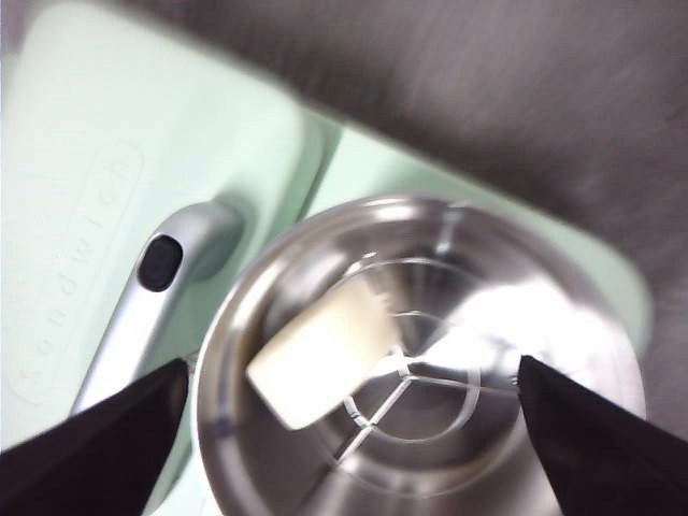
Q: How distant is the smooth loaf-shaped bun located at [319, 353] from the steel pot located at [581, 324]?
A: approx 0.091 metres
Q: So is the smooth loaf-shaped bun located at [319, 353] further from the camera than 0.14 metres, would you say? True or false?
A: True
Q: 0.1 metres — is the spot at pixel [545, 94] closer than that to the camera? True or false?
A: False
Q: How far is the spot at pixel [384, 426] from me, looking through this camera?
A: Roughly 0.219 metres.
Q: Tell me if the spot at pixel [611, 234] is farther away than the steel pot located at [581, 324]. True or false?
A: True
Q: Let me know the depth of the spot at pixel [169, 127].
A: That's 0.223 metres.
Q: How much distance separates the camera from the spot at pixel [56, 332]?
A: Close to 0.241 metres.
